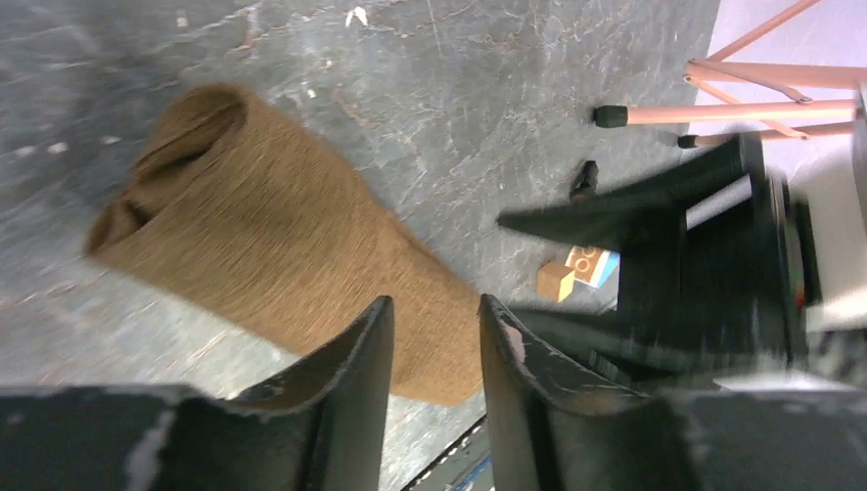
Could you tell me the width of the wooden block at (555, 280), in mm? Around 35 millimeters across.
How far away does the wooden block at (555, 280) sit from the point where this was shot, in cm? 39.9 centimeters from the camera.
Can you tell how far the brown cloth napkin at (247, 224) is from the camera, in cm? Maybe 13.5 centimeters.
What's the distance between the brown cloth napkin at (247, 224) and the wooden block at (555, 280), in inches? They're about 12.3 inches apart.
